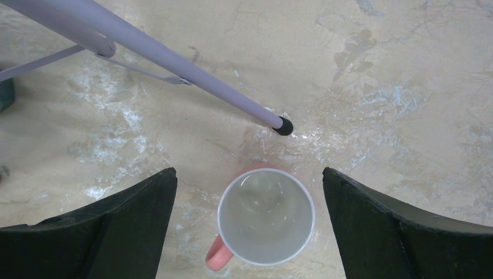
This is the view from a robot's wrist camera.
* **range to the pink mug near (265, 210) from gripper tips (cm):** 16.9
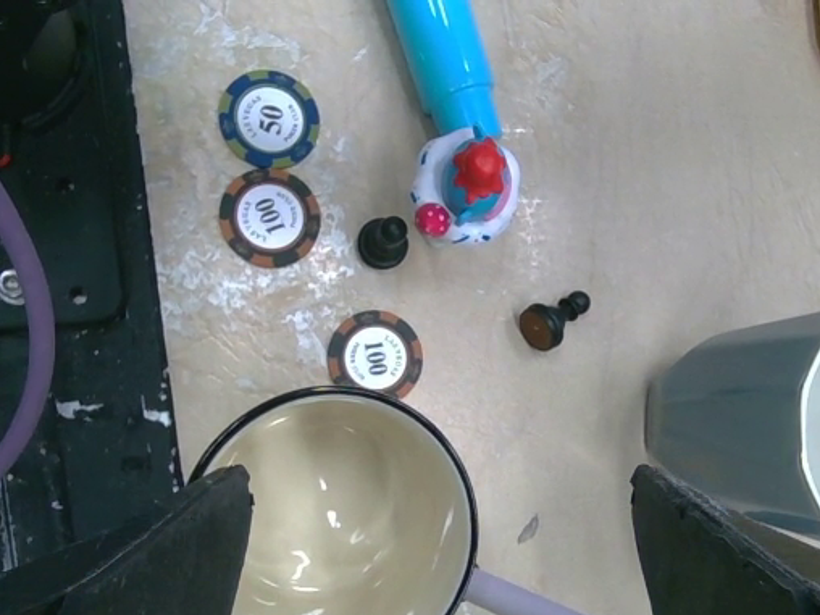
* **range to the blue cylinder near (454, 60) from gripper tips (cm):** 20.3
